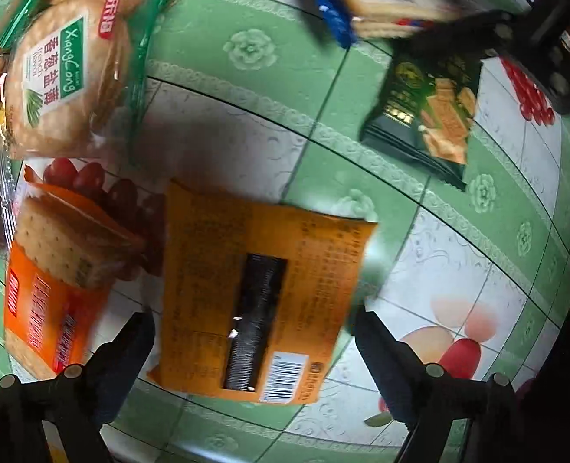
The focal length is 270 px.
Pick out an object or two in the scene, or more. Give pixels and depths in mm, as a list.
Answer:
- orange flat snack packet (259,298): 99 mm
- green fruit-print tablecloth (249,51): 87 mm

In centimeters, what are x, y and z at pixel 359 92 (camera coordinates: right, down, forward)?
(3.1, -5.5, 9.3)

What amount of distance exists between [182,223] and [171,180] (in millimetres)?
17

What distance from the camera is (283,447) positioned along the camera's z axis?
0.117 metres

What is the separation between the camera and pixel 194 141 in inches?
3.57

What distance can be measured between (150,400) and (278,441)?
2.89 inches

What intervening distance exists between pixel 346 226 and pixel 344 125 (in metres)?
0.039

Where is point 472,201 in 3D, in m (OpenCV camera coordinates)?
(0.091, -0.015, 0.105)

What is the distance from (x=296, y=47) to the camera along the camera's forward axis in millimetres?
88

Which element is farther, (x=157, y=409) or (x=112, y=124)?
(x=157, y=409)

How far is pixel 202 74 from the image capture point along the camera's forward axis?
0.285ft

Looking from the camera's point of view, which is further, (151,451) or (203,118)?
(151,451)

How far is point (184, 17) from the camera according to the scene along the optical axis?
0.265 ft

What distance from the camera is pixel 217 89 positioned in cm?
8.8

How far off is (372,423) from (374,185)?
13.1 centimetres

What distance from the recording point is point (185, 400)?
106 millimetres

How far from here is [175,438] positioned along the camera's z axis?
0.110 metres
